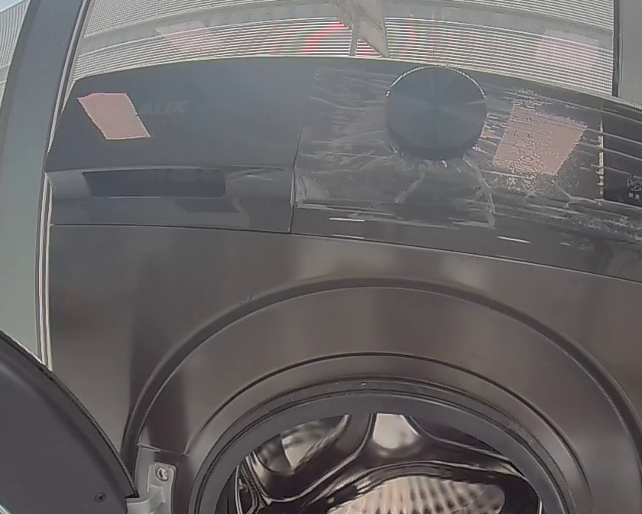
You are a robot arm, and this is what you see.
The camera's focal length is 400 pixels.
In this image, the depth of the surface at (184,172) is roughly 26.9 cm.
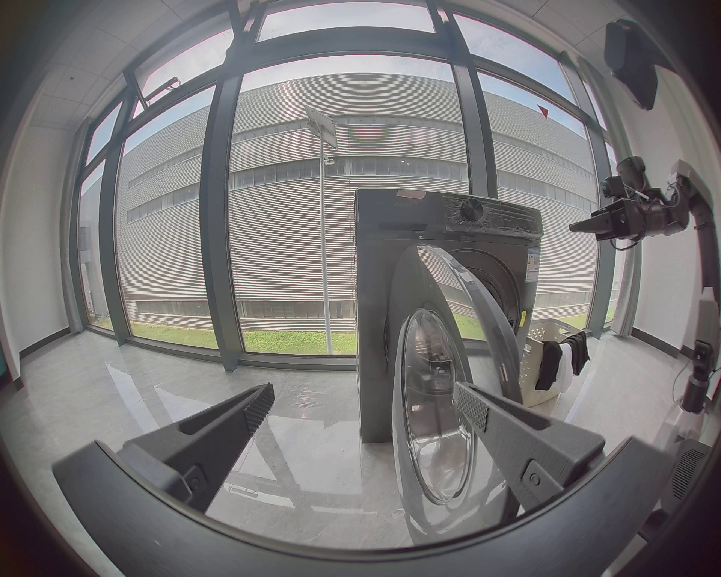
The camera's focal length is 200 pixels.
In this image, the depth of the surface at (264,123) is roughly 87.2 cm.
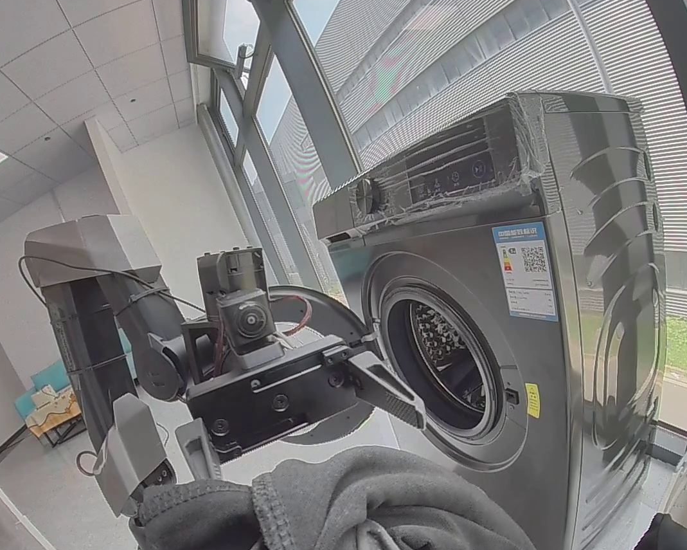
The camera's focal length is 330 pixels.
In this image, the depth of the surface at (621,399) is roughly 40.7 cm.
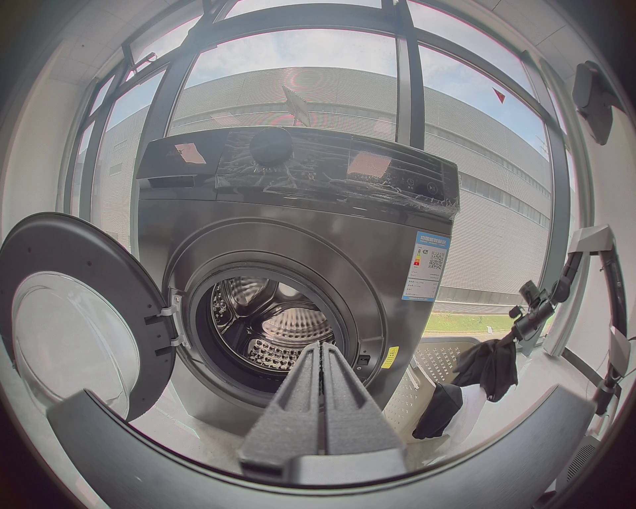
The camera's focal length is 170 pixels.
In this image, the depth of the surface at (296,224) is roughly 23.6 cm.
